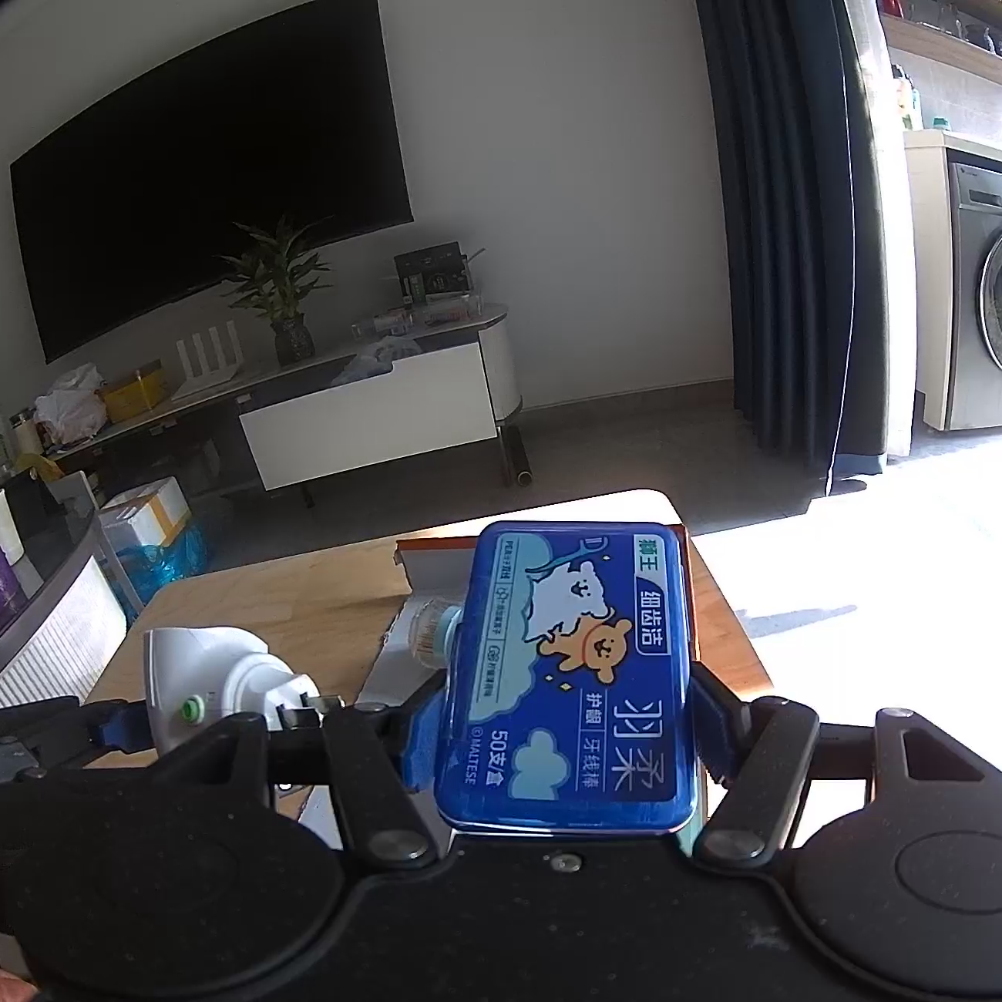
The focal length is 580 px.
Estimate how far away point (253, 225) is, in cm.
127.2
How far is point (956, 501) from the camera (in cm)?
117.2
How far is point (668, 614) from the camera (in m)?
0.127
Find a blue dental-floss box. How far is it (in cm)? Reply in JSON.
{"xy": [563, 718], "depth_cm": 11.3}
